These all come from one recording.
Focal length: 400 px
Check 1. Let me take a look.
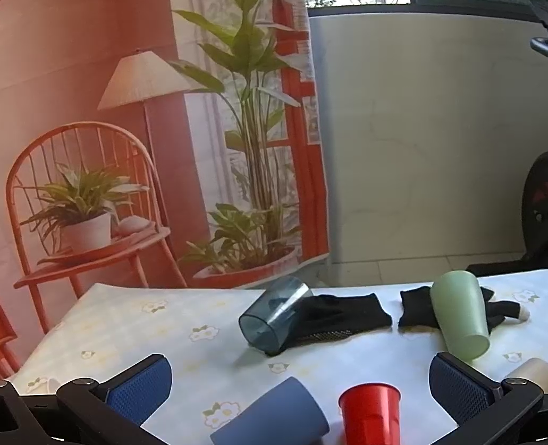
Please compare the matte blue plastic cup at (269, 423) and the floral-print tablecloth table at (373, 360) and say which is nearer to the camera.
The matte blue plastic cup.
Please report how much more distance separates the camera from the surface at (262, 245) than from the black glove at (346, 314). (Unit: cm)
64.6 centimetres.
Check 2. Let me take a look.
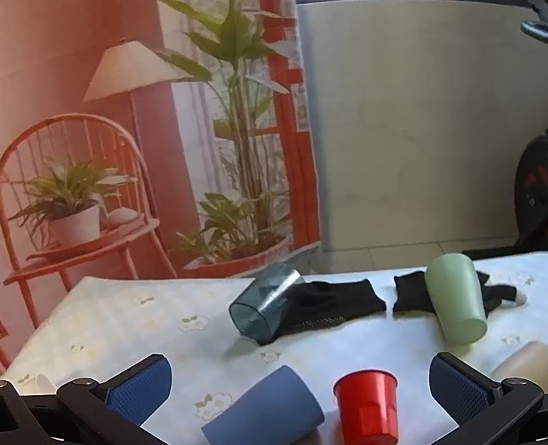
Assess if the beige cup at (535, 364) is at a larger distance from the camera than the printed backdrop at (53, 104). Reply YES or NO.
NO.
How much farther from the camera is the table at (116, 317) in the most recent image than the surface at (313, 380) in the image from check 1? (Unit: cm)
14.4 centimetres.
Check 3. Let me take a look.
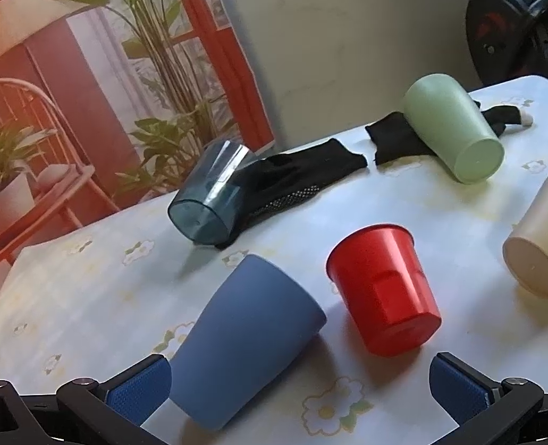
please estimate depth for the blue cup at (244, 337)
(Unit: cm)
22.3 centimetres.
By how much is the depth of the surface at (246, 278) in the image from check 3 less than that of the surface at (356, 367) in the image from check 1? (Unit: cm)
21.5 centimetres.
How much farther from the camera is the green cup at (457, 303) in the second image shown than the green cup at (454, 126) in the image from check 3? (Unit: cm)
10.0 centimetres.
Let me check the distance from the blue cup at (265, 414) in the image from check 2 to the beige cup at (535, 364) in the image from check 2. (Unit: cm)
25.8 centimetres.
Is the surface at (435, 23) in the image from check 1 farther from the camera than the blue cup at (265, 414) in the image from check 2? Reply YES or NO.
YES.
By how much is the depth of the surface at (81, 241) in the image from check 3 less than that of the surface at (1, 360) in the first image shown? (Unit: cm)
37.2 centimetres.
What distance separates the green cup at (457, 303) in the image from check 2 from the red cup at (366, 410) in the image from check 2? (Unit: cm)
18.5 centimetres.
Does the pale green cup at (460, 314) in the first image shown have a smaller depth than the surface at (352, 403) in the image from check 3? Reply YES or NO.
NO.
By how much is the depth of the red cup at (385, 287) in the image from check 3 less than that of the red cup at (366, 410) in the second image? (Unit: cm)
9.4 centimetres.
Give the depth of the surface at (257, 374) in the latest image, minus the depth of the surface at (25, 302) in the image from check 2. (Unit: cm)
-67.1 centimetres.
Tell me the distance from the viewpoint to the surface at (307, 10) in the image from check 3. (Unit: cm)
115.8 centimetres.
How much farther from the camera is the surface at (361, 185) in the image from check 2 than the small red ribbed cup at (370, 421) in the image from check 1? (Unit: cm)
112.3 centimetres.
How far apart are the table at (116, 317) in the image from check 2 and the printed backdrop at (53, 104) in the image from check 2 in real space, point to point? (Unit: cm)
54.6 centimetres.
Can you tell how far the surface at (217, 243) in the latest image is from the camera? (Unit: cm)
38.7 centimetres.
